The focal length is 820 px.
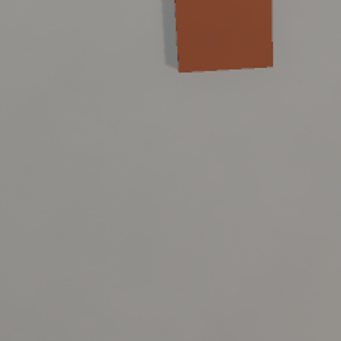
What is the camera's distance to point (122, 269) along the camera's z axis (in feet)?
1.431

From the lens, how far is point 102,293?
44.1cm

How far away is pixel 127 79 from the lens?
0.399 meters

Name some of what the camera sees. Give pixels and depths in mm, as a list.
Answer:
- tile (224,20): 383 mm

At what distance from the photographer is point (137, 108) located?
40.4cm
